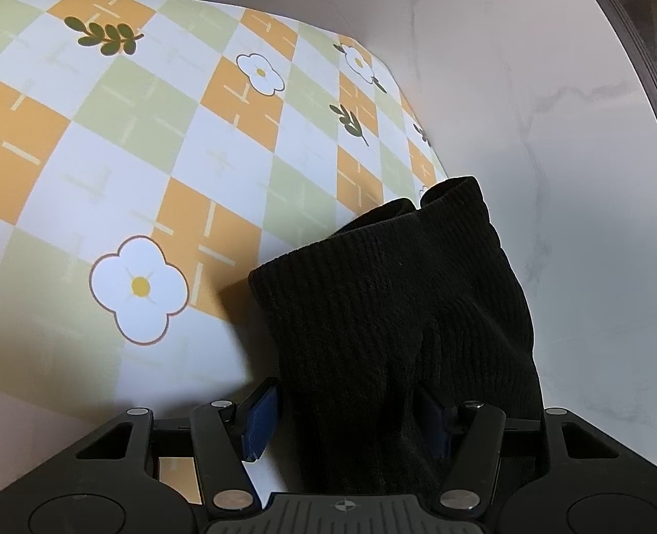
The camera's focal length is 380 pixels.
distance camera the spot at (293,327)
144 mm

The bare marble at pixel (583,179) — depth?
359 mm

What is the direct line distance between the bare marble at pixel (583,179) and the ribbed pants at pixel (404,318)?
347 mm

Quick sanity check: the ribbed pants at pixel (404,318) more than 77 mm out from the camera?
Yes

